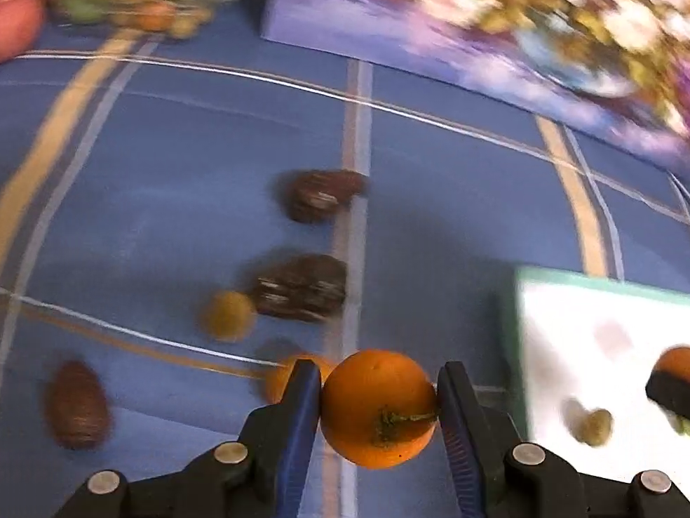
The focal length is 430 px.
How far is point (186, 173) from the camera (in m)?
0.262
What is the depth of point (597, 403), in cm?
26.7
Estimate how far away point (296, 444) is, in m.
0.079
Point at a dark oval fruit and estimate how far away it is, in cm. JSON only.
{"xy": [76, 403], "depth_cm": 15.5}
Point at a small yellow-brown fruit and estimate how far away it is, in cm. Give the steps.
Pixel: (228, 314)
Endpoints: (208, 304), (251, 328)
Span in pixels = sqrt((251 - 208)^2 + (328 - 304)^2) = 49 px
Real span: about 2.6 cm
Distance from the camera = focal length * real span / span in pixels = 430 * 2.6 / 49 = 22.8 cm
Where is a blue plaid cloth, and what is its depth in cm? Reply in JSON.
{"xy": [122, 185], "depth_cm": 24.3}
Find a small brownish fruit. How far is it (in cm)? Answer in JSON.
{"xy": [592, 422], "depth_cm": 23.9}
